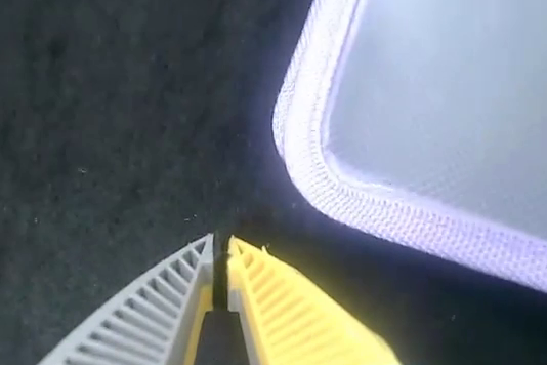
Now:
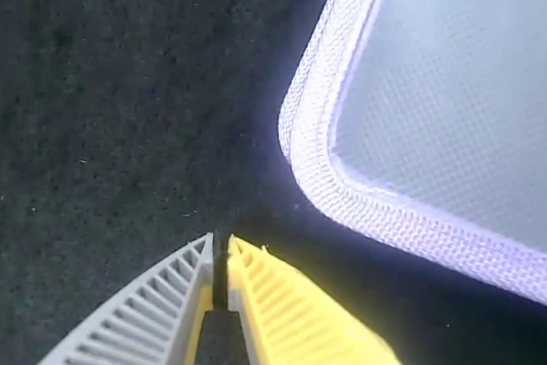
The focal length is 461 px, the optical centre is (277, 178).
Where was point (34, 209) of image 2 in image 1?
[36, 220]
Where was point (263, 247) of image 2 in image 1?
[263, 248]
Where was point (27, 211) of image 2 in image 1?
[29, 223]
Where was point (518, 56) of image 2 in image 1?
[510, 44]
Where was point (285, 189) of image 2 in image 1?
[281, 188]
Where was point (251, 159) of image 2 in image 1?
[247, 160]
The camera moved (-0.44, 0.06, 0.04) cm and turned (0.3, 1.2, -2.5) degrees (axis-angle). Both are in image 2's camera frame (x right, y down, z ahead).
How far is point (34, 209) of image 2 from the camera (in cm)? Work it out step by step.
Same point in image 1: (36, 220)
Lens distortion: small
Without the rotation = (36, 220) rotated by (-0.3, -1.2, 2.5) degrees = (22, 212)
Parallax in x = 22 - 34 = -12 px
Pixels from centre = 22 - 277 = -255 px
Depth = (focal length * move right - pixels from centre * move ahead) / parallax = (461 * (-0.44) - (-255) * 0.04) / (-12) = (-202.84 - (-10.2)) / (-12) = -192.64 / (-12) = 16.1 cm
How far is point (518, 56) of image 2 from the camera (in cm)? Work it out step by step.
Same point in image 1: (510, 44)
Lens distortion: small
Without the rotation = (510, 44) rotated by (-0.3, -1.2, 2.5) degrees = (503, 58)
Parallax in x = 503 - 518 = -15 px
Pixels from centre = 503 - 277 = 226 px
Depth = (focal length * move right - pixels from centre * move ahead) / parallax = (461 * (-0.44) - 226 * 0.04) / (-15) = (-202.84 - 9.04) / (-15) = -211.88 / (-15) = 14.1 cm
